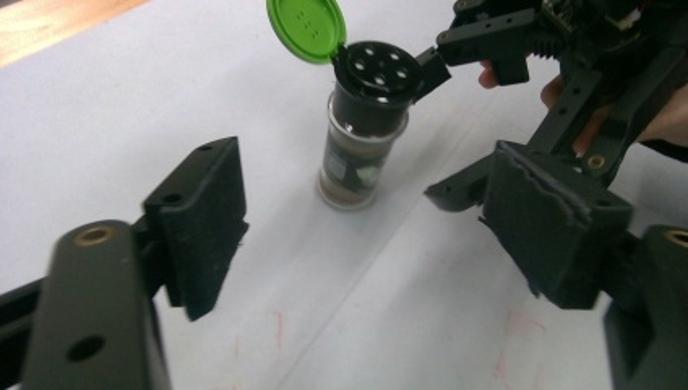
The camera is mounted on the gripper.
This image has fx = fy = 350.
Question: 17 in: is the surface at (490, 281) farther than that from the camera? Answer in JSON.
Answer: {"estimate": false}

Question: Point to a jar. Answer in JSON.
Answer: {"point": [362, 153]}

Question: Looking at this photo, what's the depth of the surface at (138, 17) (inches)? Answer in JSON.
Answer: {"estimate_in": 11.9}

